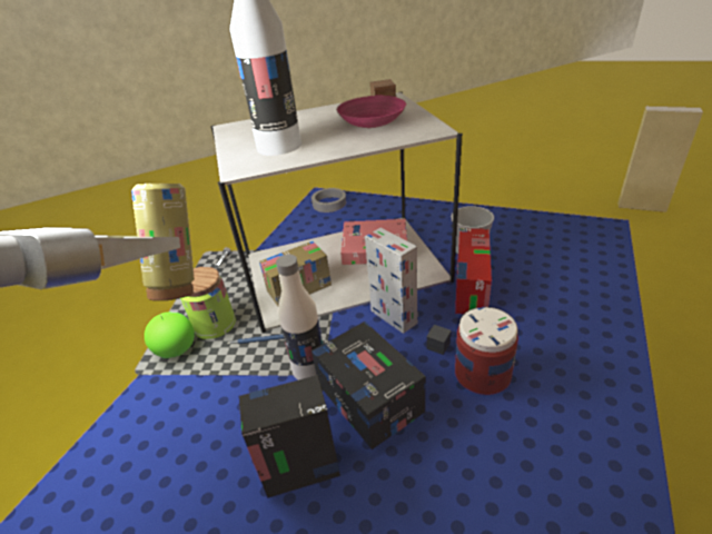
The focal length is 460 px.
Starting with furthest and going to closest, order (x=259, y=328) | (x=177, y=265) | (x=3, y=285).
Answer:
(x=259, y=328), (x=177, y=265), (x=3, y=285)

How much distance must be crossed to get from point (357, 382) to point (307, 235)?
21.92 inches

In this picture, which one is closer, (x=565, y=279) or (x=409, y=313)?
(x=409, y=313)

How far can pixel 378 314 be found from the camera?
2.883 ft

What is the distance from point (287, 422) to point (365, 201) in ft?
2.646

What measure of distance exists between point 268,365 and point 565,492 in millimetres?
489

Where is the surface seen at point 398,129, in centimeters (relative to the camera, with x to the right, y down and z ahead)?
(7.5, -24.0, 79.9)

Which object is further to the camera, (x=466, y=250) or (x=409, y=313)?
(x=466, y=250)

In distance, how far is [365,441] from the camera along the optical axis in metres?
0.668

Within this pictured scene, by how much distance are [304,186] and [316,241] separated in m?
1.694

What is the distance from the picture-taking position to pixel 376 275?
0.820 meters

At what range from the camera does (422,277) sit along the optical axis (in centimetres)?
95.6

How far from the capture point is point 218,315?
84.2 centimetres

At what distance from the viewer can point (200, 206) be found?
8.644 feet

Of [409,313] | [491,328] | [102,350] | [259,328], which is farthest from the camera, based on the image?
[102,350]

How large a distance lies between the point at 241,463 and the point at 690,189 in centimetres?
258.4

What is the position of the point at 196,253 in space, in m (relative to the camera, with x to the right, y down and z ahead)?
(-0.782, -0.068, 2.243)

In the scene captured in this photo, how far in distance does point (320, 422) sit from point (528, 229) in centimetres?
74.2

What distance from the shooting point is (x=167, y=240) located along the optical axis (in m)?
0.569

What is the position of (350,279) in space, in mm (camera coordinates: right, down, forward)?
(-11, 27, 971)

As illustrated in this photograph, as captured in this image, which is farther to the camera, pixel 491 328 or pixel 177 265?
pixel 491 328

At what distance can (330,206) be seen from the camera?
121.2cm

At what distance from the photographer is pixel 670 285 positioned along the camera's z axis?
177.2 centimetres
